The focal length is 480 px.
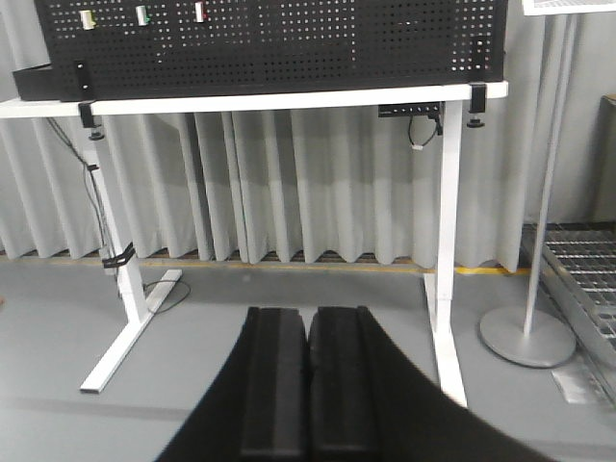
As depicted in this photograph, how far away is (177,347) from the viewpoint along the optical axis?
1581 mm

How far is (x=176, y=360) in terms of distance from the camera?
1526 mm

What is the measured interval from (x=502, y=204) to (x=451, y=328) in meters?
0.536

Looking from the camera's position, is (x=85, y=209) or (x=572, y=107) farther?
(x=85, y=209)

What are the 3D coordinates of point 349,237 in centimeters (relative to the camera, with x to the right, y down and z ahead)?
(17.0, 8.6, 191.9)

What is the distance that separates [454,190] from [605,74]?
0.858 m

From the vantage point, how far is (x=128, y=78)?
107.9 cm

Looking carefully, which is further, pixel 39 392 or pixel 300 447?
pixel 39 392

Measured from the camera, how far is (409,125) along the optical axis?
171.7 centimetres

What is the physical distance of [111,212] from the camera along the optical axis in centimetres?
149.4

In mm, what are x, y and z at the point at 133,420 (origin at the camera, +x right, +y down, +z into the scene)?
(-476, 559, 1312)

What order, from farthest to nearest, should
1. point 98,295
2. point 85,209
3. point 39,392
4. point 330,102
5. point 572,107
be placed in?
1. point 85,209
2. point 98,295
3. point 572,107
4. point 39,392
5. point 330,102

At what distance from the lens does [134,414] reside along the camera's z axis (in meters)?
1.330

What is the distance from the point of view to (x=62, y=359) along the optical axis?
1563mm

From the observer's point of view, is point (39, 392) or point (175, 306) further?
point (175, 306)

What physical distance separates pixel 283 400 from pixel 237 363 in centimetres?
1.4

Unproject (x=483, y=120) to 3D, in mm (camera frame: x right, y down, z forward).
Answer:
(614, -333, 1672)

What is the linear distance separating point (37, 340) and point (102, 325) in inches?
8.39

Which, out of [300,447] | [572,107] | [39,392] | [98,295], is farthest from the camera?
[98,295]

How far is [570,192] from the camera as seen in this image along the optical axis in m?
1.904

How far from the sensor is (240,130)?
1779 mm

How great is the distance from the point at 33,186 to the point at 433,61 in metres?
1.802

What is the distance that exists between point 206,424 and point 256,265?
6.455 ft
